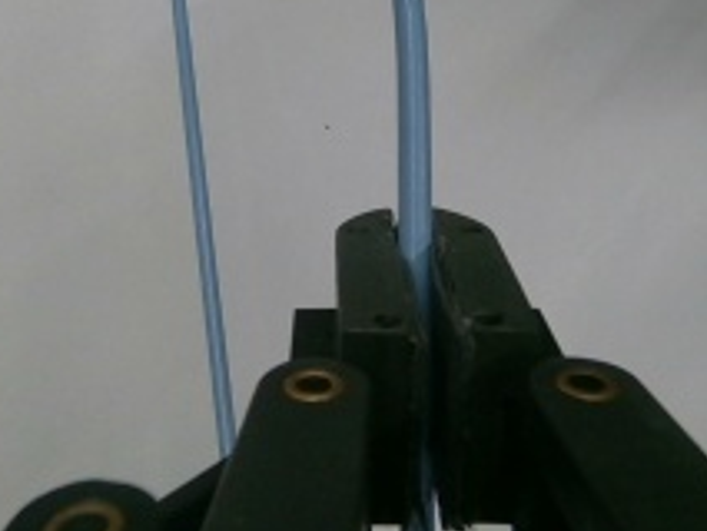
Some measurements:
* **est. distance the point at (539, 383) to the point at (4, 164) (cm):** 27
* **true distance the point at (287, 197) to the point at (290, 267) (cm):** 3
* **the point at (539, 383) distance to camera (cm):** 7
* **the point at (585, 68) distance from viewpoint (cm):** 32
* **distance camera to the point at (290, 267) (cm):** 27
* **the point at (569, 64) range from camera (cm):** 32
